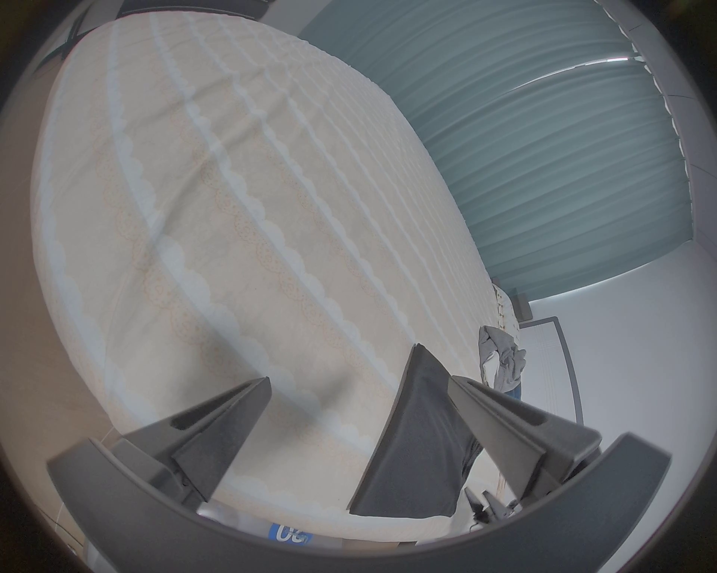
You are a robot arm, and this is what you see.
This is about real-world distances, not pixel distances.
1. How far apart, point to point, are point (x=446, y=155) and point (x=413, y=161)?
93.2 centimetres
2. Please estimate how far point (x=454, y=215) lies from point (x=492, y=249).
85.7 centimetres
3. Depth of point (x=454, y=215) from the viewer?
86.4 centimetres
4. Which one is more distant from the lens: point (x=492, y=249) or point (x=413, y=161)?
point (x=492, y=249)
